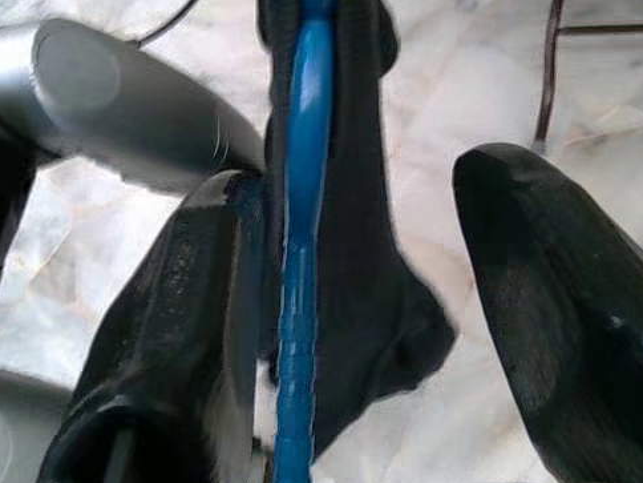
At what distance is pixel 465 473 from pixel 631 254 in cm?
87.6

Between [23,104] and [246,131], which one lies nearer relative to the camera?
[23,104]

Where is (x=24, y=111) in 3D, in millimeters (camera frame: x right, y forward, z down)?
(-179, 320, -79)

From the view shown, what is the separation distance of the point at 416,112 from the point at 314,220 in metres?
1.017

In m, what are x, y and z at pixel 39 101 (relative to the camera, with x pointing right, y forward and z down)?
(-0.167, 0.313, -0.083)

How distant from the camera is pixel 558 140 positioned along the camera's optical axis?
3.382 ft

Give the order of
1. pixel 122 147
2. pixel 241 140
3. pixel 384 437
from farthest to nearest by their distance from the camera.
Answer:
pixel 384 437
pixel 241 140
pixel 122 147

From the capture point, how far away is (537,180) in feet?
0.257

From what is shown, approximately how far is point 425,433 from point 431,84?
26.05 inches

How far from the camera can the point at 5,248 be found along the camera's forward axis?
1.045 feet

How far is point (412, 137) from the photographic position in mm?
1041

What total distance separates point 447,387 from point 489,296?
0.851 meters

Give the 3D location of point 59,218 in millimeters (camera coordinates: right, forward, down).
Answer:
(-496, 1013, -43)

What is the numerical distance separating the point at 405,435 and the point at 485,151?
2.751ft

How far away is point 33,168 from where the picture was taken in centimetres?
35.4

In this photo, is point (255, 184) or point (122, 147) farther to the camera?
point (122, 147)

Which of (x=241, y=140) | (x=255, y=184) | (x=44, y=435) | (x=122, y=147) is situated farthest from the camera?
(x=241, y=140)

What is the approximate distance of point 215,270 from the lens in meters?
0.065

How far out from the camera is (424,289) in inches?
8.83

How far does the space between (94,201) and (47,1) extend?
0.543 meters

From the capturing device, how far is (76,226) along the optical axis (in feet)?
3.308

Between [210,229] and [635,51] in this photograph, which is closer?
[210,229]

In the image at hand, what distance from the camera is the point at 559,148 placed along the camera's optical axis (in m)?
1.025
